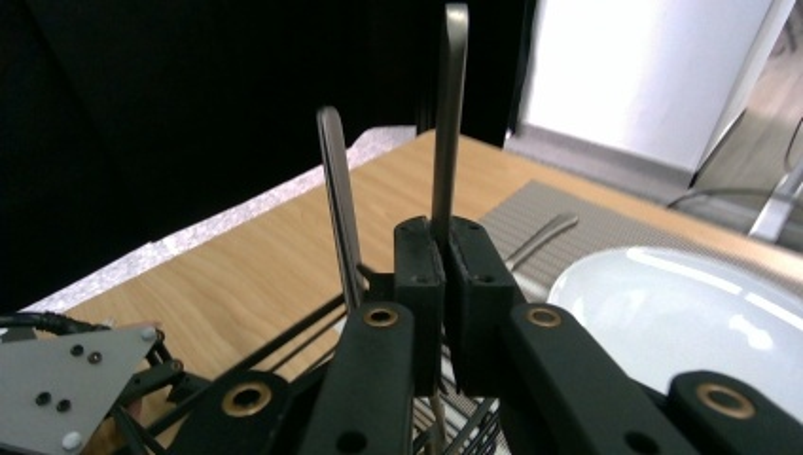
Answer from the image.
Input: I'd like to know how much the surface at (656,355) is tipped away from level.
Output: 0°.
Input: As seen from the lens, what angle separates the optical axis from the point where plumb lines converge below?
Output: 54°.
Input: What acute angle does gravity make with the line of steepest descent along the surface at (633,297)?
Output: 83°.
